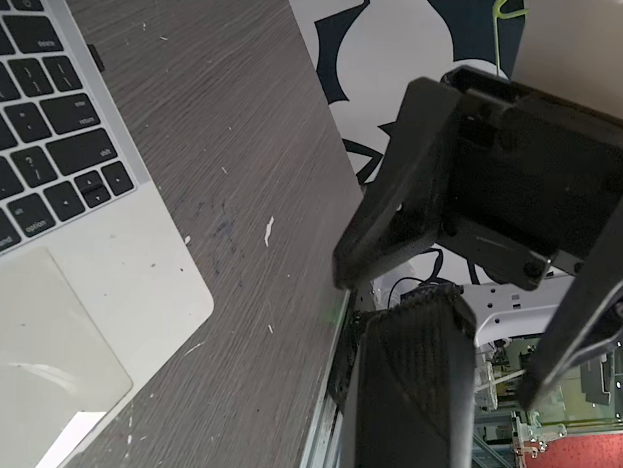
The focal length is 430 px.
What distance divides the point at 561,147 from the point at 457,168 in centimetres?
4.2

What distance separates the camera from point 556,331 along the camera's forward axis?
10.5 cm

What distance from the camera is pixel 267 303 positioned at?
0.412 m

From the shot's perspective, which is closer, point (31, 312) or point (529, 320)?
point (31, 312)

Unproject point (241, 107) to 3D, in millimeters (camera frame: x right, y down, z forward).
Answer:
(-60, -109, 441)

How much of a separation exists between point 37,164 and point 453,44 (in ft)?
1.902

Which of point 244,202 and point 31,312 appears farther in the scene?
point 244,202

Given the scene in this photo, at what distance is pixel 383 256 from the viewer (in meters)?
0.142

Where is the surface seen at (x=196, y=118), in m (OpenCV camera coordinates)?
(-0.086, -0.083, 0.376)

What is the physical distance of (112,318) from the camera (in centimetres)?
26.5

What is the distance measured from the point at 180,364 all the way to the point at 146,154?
0.133m

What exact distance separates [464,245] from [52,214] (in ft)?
0.682

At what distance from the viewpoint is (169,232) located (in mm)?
316

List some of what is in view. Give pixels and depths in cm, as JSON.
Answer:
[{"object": "wireless mouse receiver", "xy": [95, 57], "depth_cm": 29.7}]

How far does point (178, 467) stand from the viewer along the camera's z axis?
0.931 feet

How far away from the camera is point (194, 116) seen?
1.228 feet

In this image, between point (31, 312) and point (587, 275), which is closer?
point (587, 275)

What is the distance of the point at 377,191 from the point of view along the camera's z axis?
0.434ft
